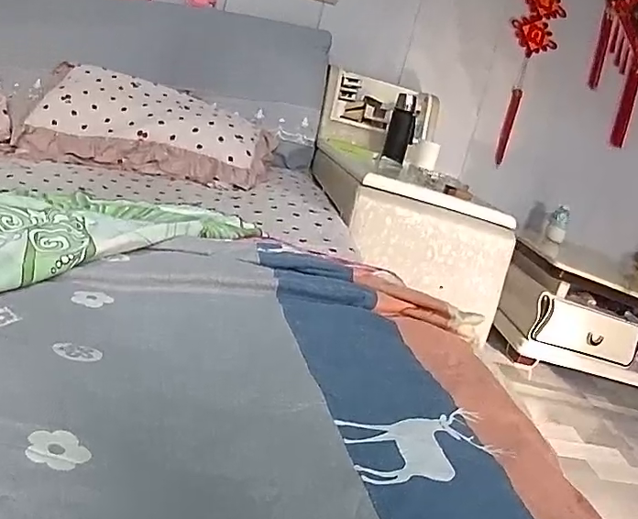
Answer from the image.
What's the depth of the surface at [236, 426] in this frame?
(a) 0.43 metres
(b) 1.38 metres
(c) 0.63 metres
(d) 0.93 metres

(a)

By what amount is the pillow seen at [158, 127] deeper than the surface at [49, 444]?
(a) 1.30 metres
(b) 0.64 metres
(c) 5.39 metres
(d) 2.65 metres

(a)

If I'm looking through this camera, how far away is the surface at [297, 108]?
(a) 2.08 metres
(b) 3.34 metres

(a)

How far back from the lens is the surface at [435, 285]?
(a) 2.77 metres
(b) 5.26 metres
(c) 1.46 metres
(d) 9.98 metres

(c)

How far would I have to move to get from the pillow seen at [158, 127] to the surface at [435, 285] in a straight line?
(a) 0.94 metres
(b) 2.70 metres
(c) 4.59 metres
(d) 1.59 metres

(a)

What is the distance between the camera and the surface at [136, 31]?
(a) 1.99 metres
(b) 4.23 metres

(a)

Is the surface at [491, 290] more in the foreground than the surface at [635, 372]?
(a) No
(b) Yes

(b)

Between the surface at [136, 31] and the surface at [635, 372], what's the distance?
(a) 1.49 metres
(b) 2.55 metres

(b)

